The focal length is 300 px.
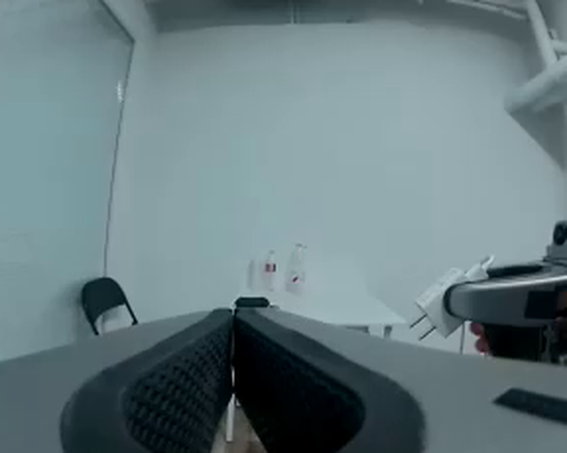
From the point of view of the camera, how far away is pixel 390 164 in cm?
197.4

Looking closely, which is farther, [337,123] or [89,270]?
[337,123]

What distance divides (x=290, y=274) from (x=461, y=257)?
1.184 meters

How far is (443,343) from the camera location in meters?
2.001

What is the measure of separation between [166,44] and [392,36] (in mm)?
1806

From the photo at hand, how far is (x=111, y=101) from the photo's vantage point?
5.074ft

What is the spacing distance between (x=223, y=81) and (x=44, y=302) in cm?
179.2

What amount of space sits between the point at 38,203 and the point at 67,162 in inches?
11.34

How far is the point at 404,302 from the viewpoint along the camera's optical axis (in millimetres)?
1982

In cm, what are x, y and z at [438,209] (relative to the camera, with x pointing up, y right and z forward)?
(8.5, 105.8, 198.9)

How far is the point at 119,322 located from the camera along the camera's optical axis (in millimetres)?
1806

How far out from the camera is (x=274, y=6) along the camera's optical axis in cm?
195.0

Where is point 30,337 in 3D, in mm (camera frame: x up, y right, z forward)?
(-580, -1122, 1075)

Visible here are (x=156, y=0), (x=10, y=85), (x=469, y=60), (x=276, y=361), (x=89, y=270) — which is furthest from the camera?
(x=469, y=60)

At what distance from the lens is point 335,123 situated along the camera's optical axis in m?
1.958

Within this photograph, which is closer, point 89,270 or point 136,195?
point 89,270

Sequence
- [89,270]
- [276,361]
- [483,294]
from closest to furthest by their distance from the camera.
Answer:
[276,361], [483,294], [89,270]

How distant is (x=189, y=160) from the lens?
1915mm

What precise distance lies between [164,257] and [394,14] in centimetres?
255.6

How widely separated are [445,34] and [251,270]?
236.7 centimetres

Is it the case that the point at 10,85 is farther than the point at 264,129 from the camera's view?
No

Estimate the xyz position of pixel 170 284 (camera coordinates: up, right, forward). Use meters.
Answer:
(-0.409, -0.739, 1.910)

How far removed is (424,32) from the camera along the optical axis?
1.987m
